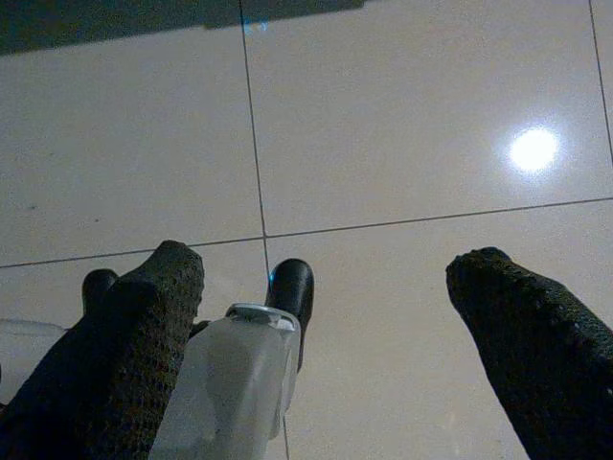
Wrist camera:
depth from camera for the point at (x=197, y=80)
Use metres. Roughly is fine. Approximately 0.67 metres
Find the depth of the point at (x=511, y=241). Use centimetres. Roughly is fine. Approximately 62 centimetres
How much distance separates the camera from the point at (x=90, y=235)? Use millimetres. Approximately 662 millimetres
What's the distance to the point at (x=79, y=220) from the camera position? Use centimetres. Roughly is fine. Approximately 66 centimetres
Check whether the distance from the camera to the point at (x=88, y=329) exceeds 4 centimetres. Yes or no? Yes
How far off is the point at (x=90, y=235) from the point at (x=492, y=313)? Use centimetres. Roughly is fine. Approximately 71 centimetres
